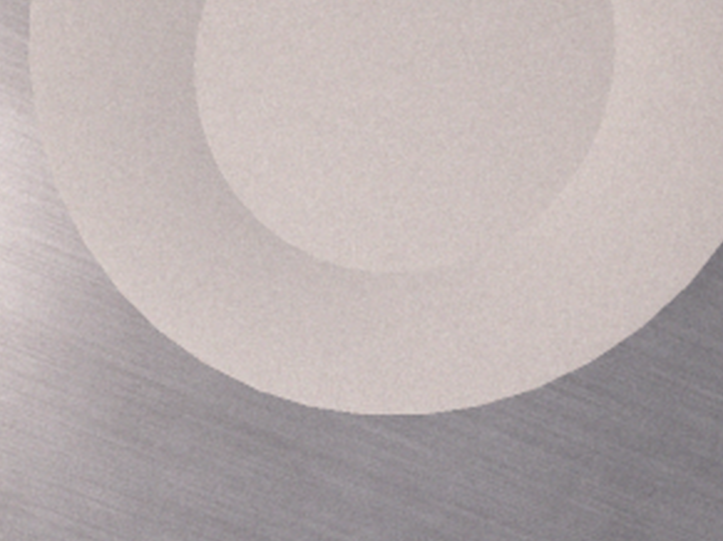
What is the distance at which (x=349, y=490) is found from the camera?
0.987ft

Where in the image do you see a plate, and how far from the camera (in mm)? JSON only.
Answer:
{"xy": [413, 55], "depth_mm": 251}

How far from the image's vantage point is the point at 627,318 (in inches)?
10.59

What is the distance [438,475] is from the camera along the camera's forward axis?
300 mm

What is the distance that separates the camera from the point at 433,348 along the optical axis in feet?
0.892

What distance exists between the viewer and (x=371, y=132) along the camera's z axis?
0.257 metres

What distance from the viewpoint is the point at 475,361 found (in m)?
0.273
